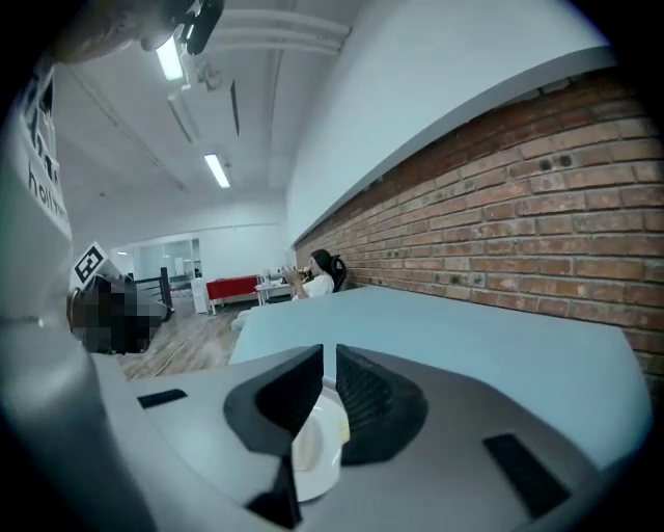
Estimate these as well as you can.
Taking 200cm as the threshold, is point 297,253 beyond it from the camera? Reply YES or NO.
YES
